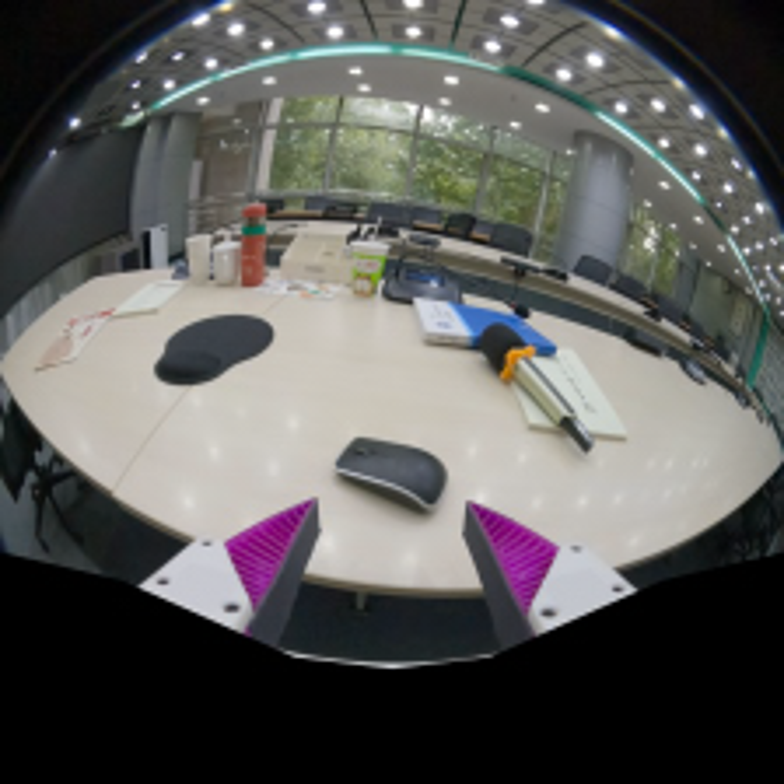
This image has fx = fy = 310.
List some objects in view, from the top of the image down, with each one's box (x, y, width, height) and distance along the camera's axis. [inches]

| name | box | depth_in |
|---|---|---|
| black office chair | [304, 196, 25, 18] | 150.5 |
| red bottle | [242, 203, 24, 84] | 25.0 |
| black office chair | [364, 203, 46, 25] | 99.8 |
| black office chair | [322, 203, 38, 17] | 99.8 |
| black office chair | [444, 214, 32, 24] | 106.0 |
| black office chair | [490, 224, 42, 32] | 111.4 |
| white cup | [186, 234, 28, 50] | 25.6 |
| white cup | [214, 242, 28, 45] | 26.0 |
| black office chair | [574, 256, 38, 31] | 112.6 |
| black office chair | [609, 273, 42, 28] | 120.6 |
| open notebook | [112, 280, 70, 38] | 23.8 |
| blue and white book | [413, 298, 143, 59] | 23.8 |
| black mouse pad | [154, 315, 119, 70] | 17.2 |
| black microphone | [476, 322, 119, 130] | 18.6 |
| open notebook | [511, 346, 115, 95] | 21.6 |
| black computer mouse | [336, 438, 112, 73] | 10.6 |

